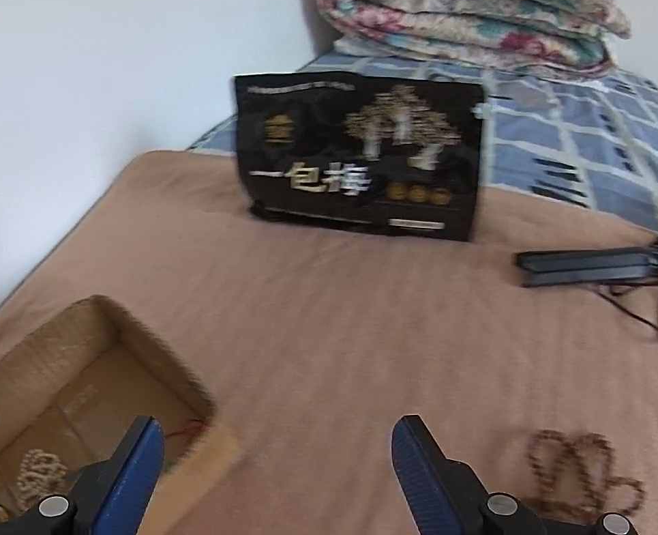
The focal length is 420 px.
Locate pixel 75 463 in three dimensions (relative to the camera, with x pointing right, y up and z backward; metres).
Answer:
(-0.183, -0.141, -0.241)

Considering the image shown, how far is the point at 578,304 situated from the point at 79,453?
430 millimetres

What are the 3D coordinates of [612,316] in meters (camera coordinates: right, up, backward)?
(0.259, -0.035, -0.315)

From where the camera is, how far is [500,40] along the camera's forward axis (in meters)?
0.819

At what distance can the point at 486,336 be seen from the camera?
0.313 m

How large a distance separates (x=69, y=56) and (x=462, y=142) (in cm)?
47.2

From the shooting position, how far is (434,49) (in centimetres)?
89.4

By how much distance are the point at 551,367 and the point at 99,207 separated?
0.543 m

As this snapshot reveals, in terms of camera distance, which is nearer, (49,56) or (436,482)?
(436,482)

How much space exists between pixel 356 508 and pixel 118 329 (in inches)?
9.17

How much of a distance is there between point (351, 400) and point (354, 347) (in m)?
0.046

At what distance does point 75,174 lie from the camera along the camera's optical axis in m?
0.469

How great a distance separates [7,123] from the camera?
357 mm

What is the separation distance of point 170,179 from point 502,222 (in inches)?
16.23

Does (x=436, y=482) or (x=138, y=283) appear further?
(x=138, y=283)

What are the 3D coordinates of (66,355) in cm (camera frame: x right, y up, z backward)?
(-21.2, -6.8, -28.6)

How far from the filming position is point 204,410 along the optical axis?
0.255 m

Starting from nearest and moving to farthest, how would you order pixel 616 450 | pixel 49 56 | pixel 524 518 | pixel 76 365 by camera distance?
1. pixel 524 518
2. pixel 616 450
3. pixel 76 365
4. pixel 49 56

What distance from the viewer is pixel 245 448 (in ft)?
0.842

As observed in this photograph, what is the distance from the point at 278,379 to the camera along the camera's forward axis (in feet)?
0.973

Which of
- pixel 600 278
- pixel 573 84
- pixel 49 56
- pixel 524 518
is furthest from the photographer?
pixel 573 84

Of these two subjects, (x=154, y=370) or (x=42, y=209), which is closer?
(x=154, y=370)

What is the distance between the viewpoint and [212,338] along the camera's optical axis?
329mm
